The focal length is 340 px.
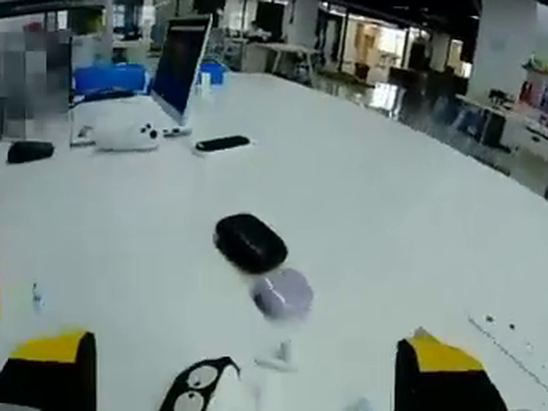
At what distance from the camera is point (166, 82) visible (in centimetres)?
78.8

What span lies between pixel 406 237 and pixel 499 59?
4909 mm

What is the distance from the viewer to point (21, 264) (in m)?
0.288

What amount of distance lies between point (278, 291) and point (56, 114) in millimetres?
805

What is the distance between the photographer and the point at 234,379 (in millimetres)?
209

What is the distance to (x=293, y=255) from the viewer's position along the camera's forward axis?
386 mm

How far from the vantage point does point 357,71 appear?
523.1cm

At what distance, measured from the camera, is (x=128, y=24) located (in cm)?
475.3

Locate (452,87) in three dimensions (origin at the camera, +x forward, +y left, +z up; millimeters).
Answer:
(4249, -2670, 1679)

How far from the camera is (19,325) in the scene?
0.739 feet

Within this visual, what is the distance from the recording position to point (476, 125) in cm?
355.3

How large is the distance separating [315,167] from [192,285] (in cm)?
37.6

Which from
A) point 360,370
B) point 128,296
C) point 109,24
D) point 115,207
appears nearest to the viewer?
point 360,370

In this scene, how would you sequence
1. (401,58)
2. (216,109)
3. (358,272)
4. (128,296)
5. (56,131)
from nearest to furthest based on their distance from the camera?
(128,296), (358,272), (56,131), (216,109), (401,58)

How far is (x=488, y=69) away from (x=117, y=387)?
5.323 meters

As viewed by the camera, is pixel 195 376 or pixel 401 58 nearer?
pixel 195 376

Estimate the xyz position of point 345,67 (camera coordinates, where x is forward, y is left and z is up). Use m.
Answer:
(5.285, -1.246, 2.300)

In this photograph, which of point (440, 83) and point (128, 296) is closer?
point (128, 296)

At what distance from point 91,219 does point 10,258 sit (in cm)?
12.1

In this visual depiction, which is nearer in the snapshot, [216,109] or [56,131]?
[56,131]

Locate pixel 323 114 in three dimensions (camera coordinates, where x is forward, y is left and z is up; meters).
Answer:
(1.025, -0.158, 0.284)

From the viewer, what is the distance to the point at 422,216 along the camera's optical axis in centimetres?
50.3

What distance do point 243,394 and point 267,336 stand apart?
6.5cm
